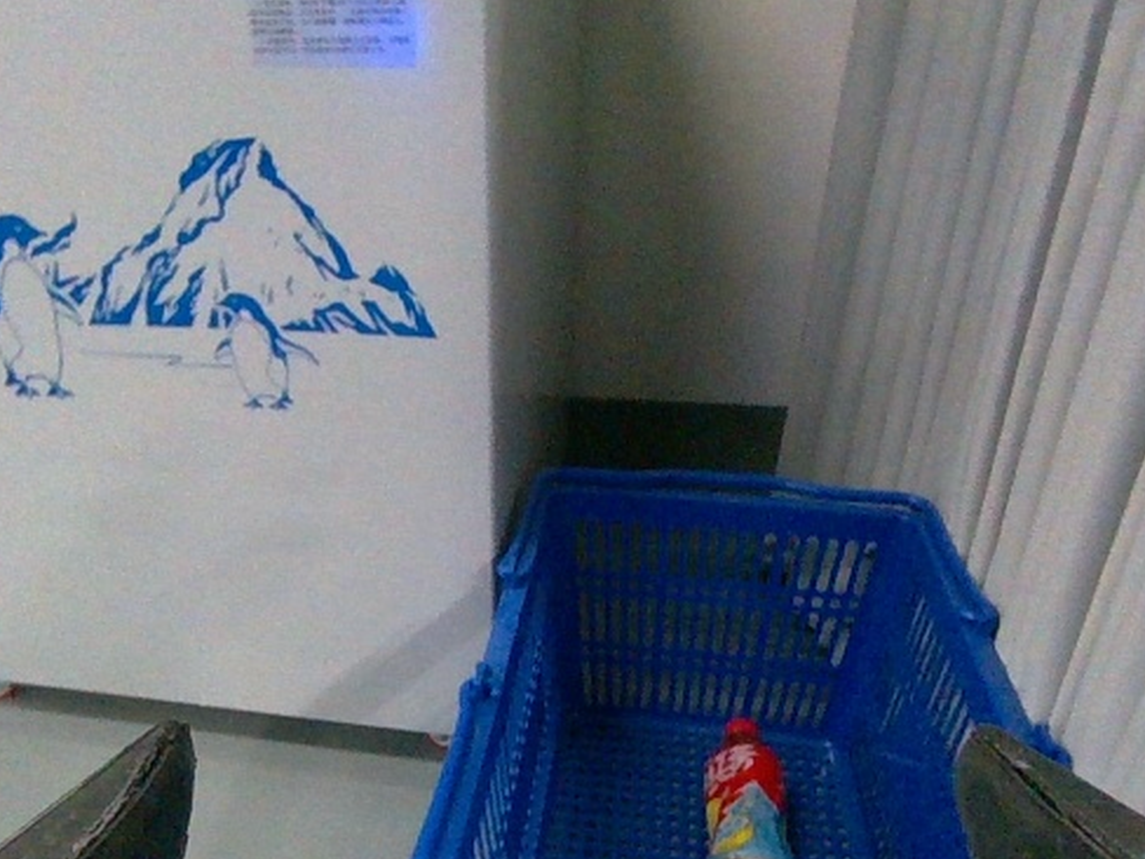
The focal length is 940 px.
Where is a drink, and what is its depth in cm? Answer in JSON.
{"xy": [751, 850], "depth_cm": 65.5}
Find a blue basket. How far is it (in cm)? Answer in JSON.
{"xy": [484, 749], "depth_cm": 52.8}
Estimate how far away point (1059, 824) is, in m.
0.084
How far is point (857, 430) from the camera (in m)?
0.957
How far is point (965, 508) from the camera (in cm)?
68.0
